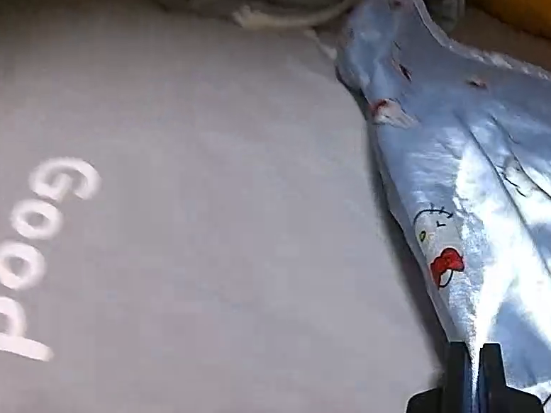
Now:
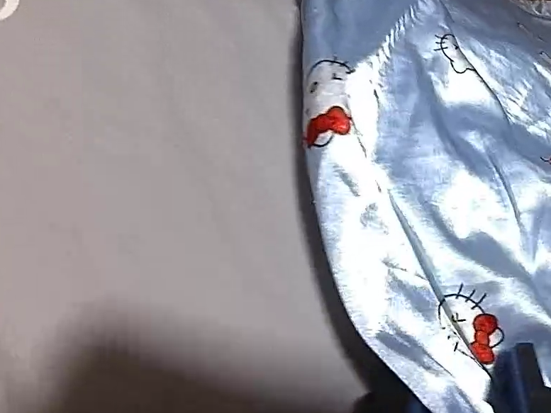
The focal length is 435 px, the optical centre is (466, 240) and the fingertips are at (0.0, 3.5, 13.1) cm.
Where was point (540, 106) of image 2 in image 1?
out of view
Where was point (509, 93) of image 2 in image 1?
out of view
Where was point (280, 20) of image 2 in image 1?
[353, 167]
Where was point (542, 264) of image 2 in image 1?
out of view
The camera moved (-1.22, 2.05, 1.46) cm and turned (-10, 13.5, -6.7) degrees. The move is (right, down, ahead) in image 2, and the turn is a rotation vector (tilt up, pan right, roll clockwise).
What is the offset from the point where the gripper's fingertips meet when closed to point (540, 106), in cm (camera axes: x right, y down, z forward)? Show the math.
In image 1: out of view, so can't triangulate
Depth by eye ≈ 22.0 cm
Right of the camera ≈ 3.9 cm
Down from the camera ≈ -7.1 cm
Offset = (right, down, depth) − fingertips = (3.9, -7.1, 22.0) − (0.0, 3.5, 13.1) = (3.9, -10.6, 8.9) cm
Between the fingers? no
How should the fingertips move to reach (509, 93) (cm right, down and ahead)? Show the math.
In image 1: out of view, so can't triangulate
Depth by eye ≈ 20.9 cm
Right of the camera ≈ 2.2 cm
Down from the camera ≈ -7.4 cm
Offset = (right, down, depth) − fingertips = (2.2, -7.4, 20.9) − (0.0, 3.5, 13.1) = (2.2, -10.9, 7.8) cm
Between the fingers? no
